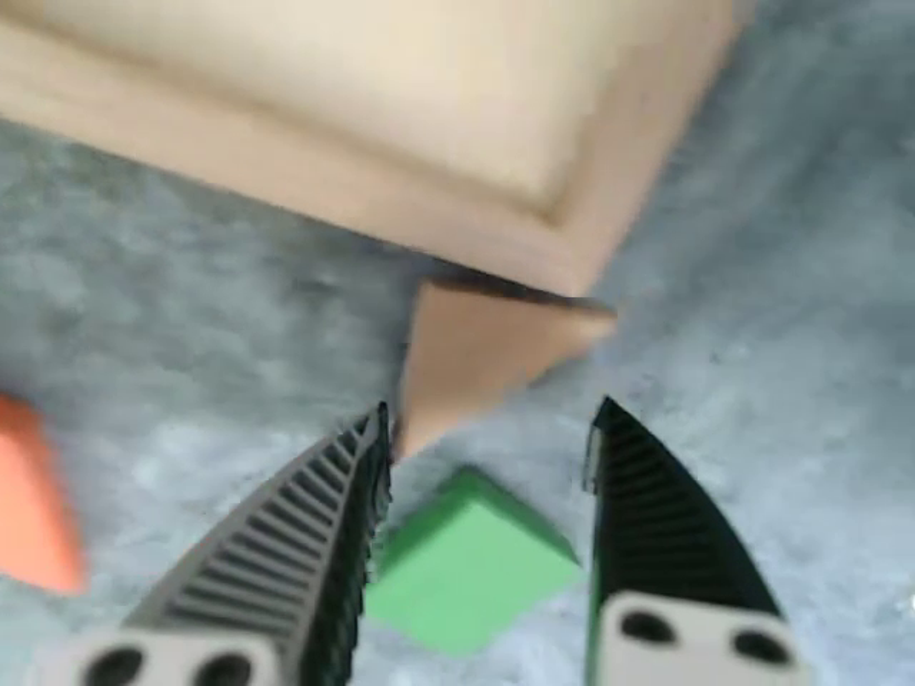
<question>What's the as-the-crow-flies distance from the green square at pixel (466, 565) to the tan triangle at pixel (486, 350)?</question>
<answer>about 4.9 cm</answer>
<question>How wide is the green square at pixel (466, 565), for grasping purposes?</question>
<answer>about 3.9 cm</answer>
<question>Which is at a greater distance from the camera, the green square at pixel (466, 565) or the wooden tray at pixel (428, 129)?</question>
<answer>the green square</answer>
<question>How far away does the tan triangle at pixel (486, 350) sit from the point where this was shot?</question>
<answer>about 11.8 cm</answer>
